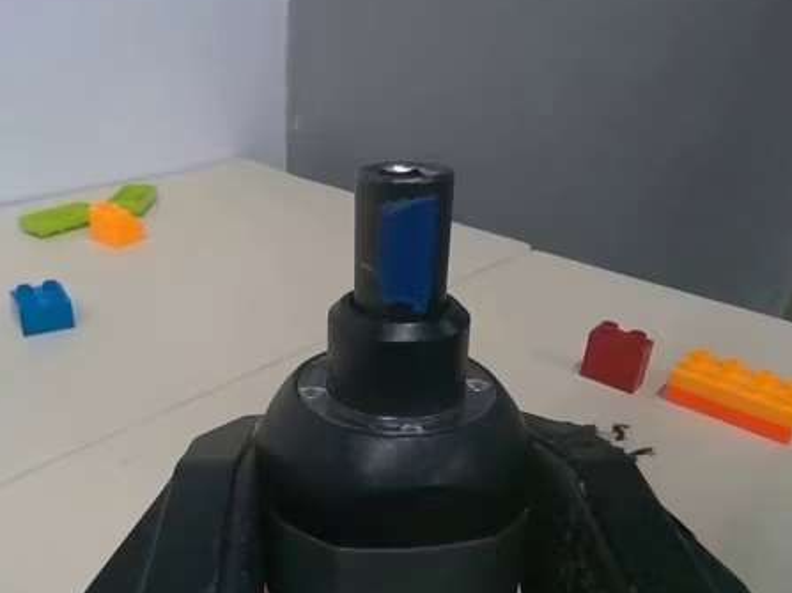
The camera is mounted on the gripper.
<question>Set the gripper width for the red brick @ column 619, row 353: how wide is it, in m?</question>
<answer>About 0.033 meters</answer>
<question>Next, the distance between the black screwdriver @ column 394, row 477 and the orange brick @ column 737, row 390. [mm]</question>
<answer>About 337 millimeters</answer>
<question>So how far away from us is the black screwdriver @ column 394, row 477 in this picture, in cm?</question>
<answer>About 7.2 centimeters</answer>
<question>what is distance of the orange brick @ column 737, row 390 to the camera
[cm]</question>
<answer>About 34.6 centimeters</answer>
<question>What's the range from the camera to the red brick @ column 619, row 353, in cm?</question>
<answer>About 37.6 centimeters</answer>
